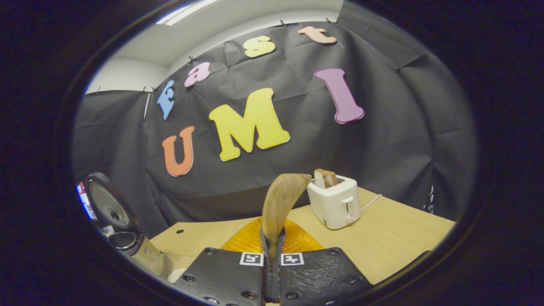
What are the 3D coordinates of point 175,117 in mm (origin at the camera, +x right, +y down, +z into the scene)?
(-655, -373, 747)

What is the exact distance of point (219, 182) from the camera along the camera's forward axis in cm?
66.8

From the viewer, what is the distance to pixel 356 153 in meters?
0.531

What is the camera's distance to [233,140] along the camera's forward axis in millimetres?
637

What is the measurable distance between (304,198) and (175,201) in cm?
83.2

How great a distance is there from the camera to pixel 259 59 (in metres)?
0.559

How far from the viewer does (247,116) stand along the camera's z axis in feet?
1.977

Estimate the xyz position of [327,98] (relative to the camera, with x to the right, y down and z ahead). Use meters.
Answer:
(0.242, -0.321, 0.496)

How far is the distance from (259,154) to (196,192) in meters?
0.450

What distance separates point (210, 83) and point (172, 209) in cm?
100.7

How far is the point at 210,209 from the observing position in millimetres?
709

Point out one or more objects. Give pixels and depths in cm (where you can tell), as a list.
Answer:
- open rice cooker [114,216]
- toaster [335,202]: 35.5 cm
- wooden spoon [281,204]

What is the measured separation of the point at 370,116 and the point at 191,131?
3.117 ft

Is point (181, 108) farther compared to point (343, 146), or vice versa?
point (181, 108)

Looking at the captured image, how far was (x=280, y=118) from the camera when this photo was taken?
56.5 cm

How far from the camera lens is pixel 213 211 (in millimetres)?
708

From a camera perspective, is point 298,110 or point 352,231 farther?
point 298,110

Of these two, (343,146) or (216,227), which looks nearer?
(343,146)
